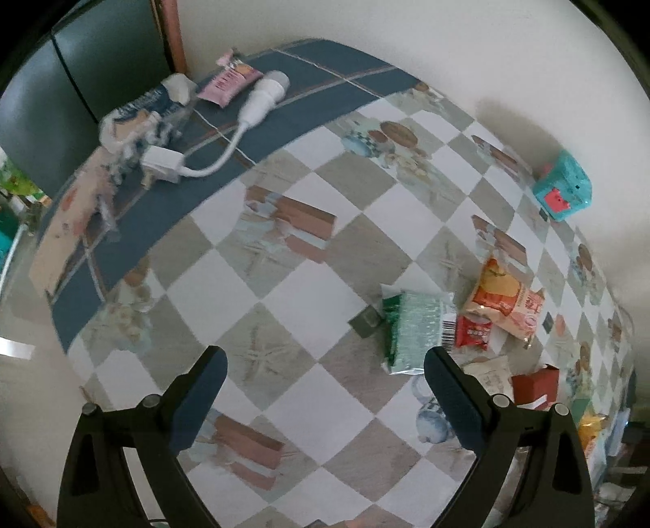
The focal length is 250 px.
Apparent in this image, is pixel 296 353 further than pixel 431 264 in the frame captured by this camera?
No

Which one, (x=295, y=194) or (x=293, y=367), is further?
(x=295, y=194)

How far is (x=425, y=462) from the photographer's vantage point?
0.17 meters

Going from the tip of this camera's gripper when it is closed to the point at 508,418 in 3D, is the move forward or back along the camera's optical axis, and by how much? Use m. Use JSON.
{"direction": "back", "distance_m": 0.077}

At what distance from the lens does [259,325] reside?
19.3cm

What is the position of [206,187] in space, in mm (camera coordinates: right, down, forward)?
(-122, -96, 226)

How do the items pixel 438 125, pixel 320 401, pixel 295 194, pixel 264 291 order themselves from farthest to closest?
pixel 438 125 > pixel 295 194 > pixel 264 291 > pixel 320 401

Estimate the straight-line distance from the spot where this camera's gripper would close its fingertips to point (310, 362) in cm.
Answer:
6.6

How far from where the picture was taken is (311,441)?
16.8cm

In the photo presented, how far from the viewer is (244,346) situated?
0.19 meters

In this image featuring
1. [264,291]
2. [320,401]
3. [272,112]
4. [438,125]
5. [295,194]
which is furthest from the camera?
[438,125]

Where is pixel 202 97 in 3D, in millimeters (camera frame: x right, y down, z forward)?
(-167, -250, 245)

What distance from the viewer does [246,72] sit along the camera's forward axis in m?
0.26

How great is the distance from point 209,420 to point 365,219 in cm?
22.6

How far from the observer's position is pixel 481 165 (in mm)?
274

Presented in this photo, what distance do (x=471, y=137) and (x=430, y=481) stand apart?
0.45 metres

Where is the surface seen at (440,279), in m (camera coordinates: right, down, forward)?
(0.110, 0.000, 0.217)

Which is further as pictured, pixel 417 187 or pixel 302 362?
pixel 417 187

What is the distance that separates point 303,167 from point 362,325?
167 millimetres

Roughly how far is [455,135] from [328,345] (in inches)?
13.38

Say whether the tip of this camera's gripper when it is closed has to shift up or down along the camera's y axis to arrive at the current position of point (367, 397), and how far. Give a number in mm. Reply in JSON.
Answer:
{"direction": "down", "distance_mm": 60}

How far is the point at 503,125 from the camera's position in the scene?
0.940 feet

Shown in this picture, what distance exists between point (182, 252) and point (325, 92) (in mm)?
291

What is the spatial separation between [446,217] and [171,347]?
0.29m

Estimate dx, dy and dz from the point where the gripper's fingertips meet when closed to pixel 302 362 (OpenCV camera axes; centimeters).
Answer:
(-1.6, 3.0, 5.7)

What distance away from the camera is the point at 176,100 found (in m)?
0.22

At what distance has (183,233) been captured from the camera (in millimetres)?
209
